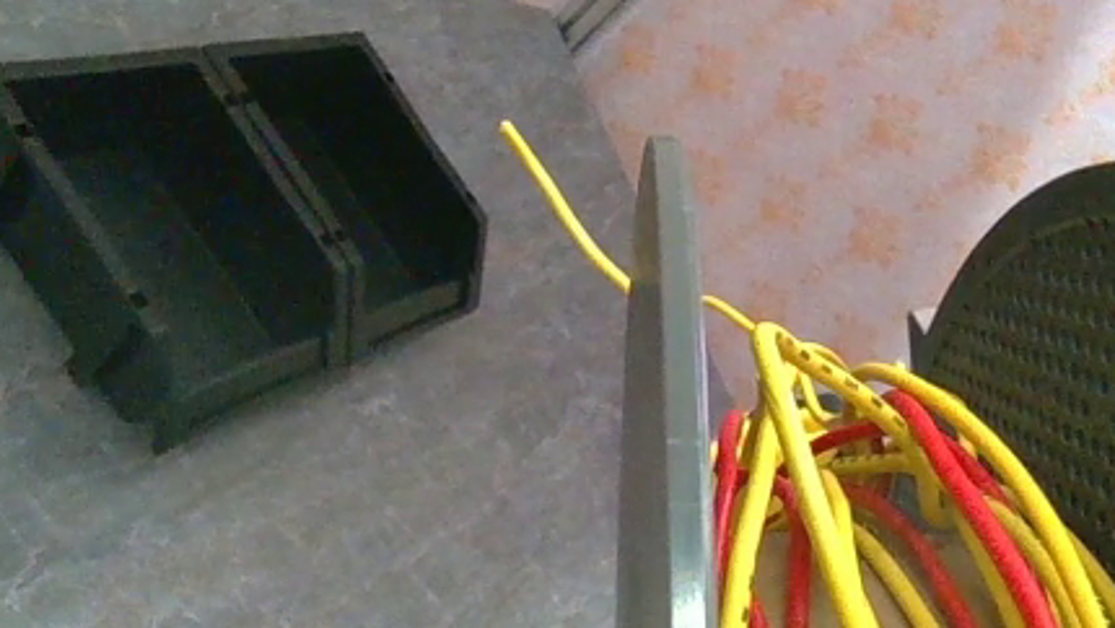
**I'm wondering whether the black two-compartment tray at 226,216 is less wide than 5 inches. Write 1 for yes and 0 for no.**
0

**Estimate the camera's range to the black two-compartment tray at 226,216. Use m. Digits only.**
0.561

